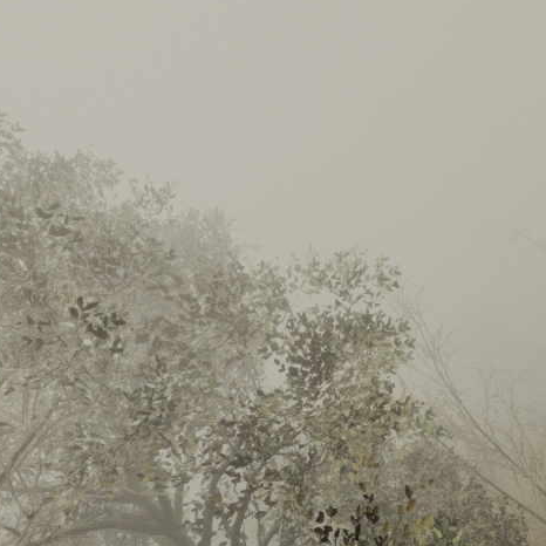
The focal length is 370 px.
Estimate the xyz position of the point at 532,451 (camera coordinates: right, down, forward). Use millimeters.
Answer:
(8205, 5658, 10864)

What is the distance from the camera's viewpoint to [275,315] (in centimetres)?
618

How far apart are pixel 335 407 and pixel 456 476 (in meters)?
7.24

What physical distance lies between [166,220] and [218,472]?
201 inches

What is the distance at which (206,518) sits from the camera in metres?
7.40

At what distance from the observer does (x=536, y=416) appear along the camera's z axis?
1213 inches

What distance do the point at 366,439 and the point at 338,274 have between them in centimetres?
301

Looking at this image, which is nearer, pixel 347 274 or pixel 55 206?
pixel 55 206

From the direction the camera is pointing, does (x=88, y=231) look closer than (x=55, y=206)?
No

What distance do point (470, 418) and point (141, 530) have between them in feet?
36.0

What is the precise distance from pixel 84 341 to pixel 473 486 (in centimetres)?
1221

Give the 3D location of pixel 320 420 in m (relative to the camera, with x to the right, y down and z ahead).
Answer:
(0.75, 2.29, 5.61)

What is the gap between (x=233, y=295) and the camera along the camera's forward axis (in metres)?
6.50

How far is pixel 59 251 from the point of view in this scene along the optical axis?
5.03m

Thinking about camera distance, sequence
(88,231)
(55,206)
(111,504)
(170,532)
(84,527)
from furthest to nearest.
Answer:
1. (111,504)
2. (170,532)
3. (84,527)
4. (88,231)
5. (55,206)

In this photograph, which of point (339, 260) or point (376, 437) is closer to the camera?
point (376, 437)

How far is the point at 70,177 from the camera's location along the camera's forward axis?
7.47m

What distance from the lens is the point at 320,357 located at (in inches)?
259

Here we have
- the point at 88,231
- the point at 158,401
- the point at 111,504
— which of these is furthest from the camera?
the point at 111,504

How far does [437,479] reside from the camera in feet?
37.9

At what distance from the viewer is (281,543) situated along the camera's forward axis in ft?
29.4
